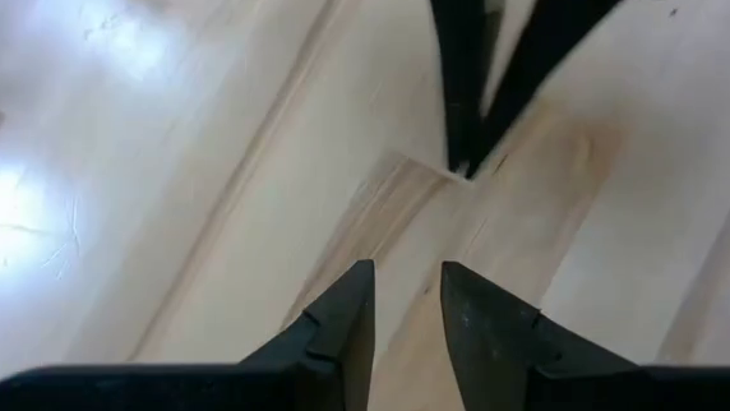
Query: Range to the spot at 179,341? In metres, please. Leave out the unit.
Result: 0.187
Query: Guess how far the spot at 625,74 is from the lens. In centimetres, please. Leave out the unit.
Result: 16.6
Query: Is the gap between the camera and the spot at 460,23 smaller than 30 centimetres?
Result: yes
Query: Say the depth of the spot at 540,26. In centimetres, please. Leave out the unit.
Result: 10.4
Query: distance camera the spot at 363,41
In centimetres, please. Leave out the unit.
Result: 19.1
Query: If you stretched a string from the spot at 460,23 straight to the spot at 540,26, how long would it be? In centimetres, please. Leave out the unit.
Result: 2.1
